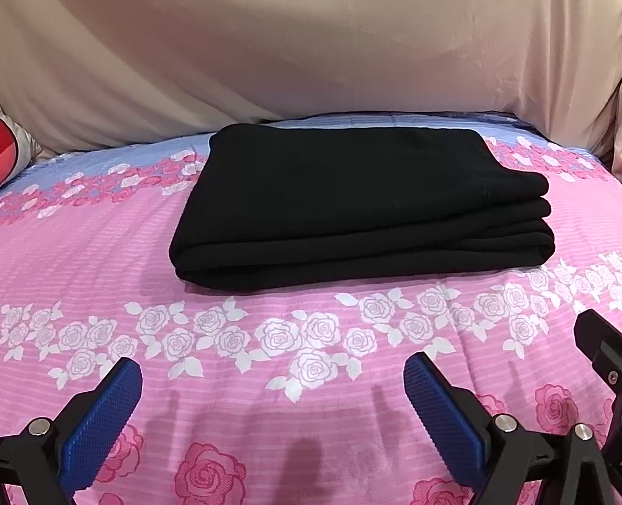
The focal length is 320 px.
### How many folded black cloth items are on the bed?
One

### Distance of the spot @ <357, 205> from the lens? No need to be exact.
8 in

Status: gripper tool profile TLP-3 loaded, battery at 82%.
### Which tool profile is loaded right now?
The loaded tool profile is TLP-3.

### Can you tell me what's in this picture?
A folded black cloth lies on a pink rose-patterned bed cover, with beige fabric behind it and black gripper fingers with blue pads in front.

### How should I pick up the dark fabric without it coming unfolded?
Support it from underneath, keeping the layers together

